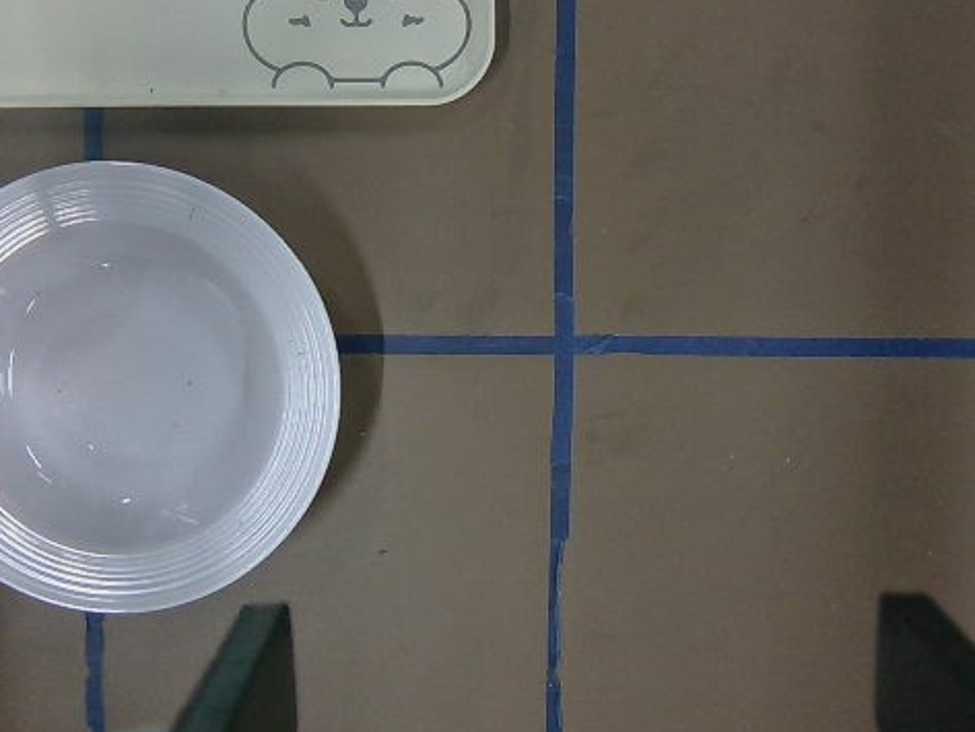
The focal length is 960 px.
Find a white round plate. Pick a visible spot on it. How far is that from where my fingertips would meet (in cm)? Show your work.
Where the fingertips would meet: pixel (577, 619), depth ≈ 16.0 cm
White round plate: pixel (147, 330), depth ≈ 49.8 cm
Ahead = object depth - fingertip depth = 49.8 - 16.0 = 33.8 cm
Right of the fingertips ≈ -19.9 cm
Down from the fingertips ≈ -2.8 cm
Distance = sqrt(ahead^2 + right^2 + down^2) = sqrt(33.8^2 + (-19.9)^2 + (-2.8)^2) = 39.3 cm
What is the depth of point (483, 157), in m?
0.499
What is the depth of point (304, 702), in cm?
51.0
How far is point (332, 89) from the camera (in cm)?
49.6
